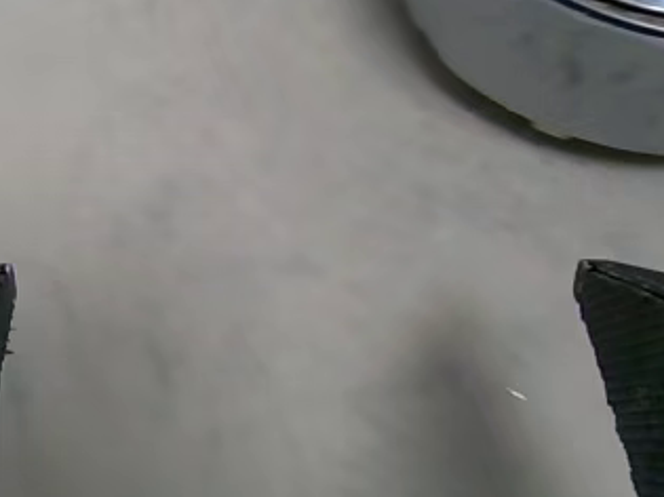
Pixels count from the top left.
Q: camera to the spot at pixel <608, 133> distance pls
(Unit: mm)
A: Around 152 mm
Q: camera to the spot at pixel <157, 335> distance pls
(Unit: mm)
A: Around 130 mm
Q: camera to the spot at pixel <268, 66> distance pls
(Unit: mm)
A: Around 167 mm
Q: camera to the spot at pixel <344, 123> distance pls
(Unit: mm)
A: Around 161 mm
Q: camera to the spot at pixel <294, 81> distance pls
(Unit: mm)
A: Around 165 mm
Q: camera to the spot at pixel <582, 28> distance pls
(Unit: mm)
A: Around 139 mm
